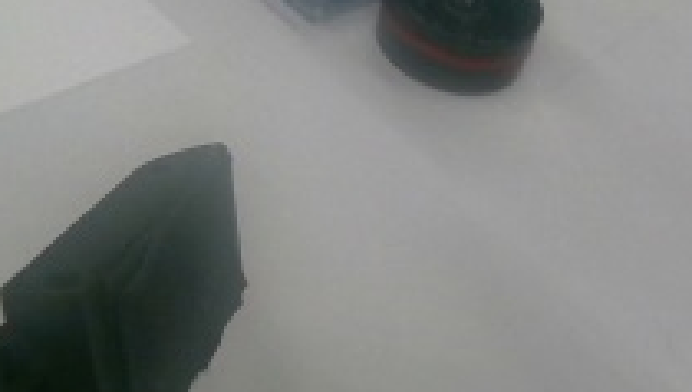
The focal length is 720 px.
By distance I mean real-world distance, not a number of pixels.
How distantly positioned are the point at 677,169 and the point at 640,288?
0.056 meters

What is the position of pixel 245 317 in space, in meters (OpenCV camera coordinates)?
(-0.021, 0.027, 0.165)

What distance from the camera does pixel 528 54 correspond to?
9.81 inches

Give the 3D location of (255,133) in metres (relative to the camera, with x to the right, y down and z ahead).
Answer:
(-0.024, -0.017, 0.202)

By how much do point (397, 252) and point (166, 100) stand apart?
0.077m

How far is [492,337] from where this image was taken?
0.171 meters

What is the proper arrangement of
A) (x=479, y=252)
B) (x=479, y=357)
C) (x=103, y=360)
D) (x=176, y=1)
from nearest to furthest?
(x=103, y=360), (x=479, y=357), (x=479, y=252), (x=176, y=1)

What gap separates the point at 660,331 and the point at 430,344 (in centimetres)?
6.4

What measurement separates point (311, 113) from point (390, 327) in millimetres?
72

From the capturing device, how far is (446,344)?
168 mm

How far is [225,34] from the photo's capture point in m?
0.227

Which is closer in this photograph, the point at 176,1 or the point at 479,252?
the point at 479,252

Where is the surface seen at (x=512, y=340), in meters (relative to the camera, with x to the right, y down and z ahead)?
(0.041, 0.035, 0.171)

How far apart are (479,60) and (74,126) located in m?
0.115

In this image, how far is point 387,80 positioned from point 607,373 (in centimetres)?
11.1

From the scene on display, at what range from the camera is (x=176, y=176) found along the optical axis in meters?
0.088

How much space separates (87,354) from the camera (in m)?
0.067

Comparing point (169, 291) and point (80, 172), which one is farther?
point (80, 172)

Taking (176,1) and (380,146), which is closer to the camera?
(380,146)

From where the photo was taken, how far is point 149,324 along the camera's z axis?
75 mm

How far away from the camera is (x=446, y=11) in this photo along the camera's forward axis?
8.51 inches

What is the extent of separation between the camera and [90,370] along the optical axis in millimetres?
68

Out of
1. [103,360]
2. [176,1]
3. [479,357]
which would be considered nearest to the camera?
[103,360]
